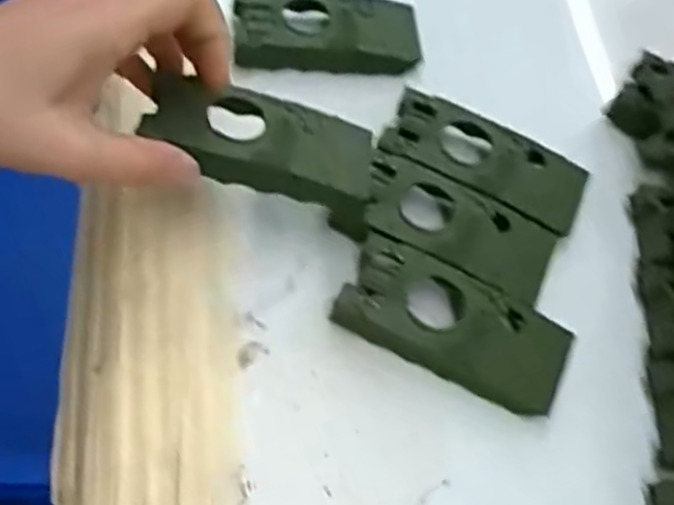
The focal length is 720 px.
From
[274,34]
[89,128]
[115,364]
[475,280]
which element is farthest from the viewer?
[274,34]

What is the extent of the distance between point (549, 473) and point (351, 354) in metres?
0.10

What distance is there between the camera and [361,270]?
33.6cm

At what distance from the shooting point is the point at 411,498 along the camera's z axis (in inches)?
11.86

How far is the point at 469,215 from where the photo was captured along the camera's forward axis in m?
0.36

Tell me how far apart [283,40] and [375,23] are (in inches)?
2.15

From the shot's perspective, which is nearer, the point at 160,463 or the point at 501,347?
the point at 160,463

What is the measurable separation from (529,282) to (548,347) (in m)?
0.04

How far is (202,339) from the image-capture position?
1.052ft

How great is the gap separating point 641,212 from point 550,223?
0.164 feet

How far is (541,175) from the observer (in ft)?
1.27

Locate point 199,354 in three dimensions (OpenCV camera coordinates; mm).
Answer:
(-61, 46, 316)

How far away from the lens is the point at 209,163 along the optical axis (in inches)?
12.43

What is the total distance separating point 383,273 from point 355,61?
14.0 cm

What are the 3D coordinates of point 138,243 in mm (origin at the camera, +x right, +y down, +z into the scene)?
(-94, -4, 339)

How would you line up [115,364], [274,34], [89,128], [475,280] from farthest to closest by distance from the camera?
[274,34]
[475,280]
[115,364]
[89,128]

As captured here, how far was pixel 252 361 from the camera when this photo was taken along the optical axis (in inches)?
12.68

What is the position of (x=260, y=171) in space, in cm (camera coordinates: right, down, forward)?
(-3.4, -3.5, 32.1)

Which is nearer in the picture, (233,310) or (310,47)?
(233,310)

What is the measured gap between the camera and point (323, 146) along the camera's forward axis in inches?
13.23

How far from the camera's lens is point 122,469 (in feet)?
0.93

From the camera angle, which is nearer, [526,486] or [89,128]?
[89,128]

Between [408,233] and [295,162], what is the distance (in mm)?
65
